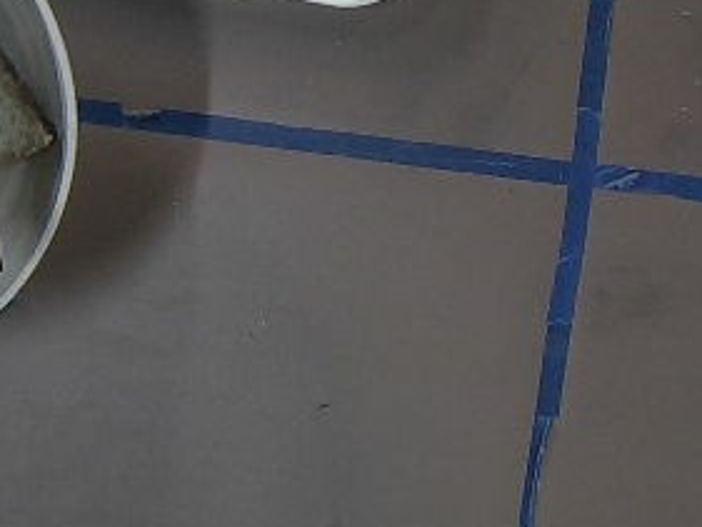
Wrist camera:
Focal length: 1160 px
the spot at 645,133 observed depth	45.5 centimeters.
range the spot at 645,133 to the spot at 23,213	24.7 centimeters.
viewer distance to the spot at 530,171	46.4 centimeters.
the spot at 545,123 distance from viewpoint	46.1 centimeters.
